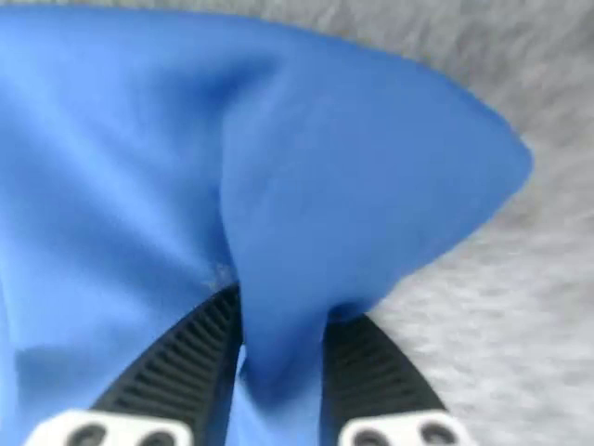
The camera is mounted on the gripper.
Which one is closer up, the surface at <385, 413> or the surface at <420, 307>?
surface at <385, 413>
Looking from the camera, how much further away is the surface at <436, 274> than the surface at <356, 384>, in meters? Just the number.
0.032
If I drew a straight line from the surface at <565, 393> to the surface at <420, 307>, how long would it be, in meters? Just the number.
0.055
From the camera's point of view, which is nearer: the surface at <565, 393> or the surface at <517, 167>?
surface at <517, 167>
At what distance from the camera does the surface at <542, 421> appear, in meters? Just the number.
0.136
